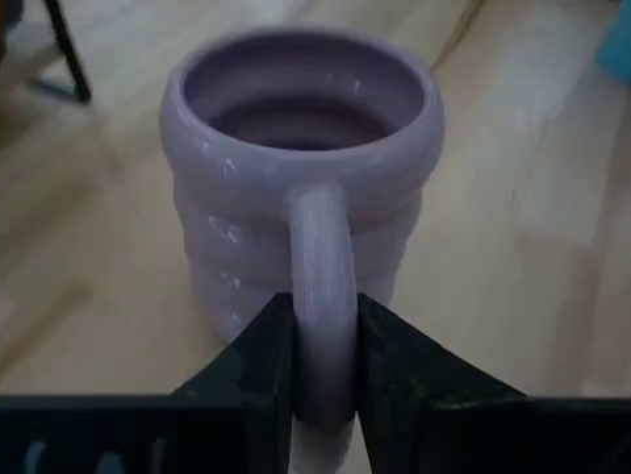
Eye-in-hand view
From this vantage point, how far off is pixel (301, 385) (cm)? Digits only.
8.7

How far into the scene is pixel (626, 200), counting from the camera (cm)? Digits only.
27.2

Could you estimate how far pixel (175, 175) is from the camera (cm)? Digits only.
12.0

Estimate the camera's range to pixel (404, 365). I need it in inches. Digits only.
2.7

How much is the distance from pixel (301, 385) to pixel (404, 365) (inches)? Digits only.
1.0

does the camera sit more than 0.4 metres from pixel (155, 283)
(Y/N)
N

